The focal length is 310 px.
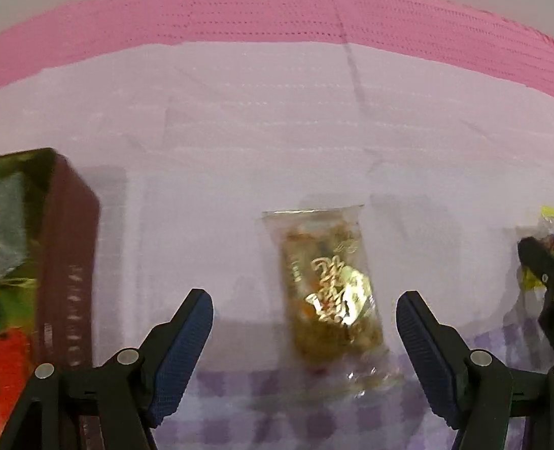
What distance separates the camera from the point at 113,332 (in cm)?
14.4

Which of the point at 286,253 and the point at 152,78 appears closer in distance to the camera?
the point at 286,253

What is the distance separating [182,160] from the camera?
0.607 ft

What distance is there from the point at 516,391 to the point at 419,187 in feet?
0.500

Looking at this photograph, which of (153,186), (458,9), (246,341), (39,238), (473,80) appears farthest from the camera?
(458,9)

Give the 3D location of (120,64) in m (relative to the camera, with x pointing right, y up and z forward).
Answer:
(-0.137, 0.135, 0.218)

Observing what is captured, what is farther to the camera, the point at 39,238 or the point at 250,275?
the point at 250,275

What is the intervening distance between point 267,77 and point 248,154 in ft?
0.241

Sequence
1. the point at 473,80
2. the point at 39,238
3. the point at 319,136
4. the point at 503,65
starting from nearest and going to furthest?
the point at 39,238 → the point at 319,136 → the point at 473,80 → the point at 503,65

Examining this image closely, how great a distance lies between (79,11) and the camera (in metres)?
0.255

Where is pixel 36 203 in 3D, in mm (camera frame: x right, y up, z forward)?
(-122, 9, 123)

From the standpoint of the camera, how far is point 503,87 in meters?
0.245

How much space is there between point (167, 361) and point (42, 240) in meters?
0.087

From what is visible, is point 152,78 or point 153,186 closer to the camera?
point 153,186

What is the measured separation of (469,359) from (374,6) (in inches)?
14.00

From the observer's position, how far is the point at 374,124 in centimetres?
20.4

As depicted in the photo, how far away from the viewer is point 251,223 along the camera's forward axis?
17.2 centimetres

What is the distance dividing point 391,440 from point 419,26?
375mm

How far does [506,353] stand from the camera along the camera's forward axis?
146mm

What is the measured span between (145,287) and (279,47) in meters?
0.209

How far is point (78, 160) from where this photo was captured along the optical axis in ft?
0.596

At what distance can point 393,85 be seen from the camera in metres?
0.223

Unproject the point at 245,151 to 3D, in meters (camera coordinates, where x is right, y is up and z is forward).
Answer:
(-0.020, 0.045, 0.189)
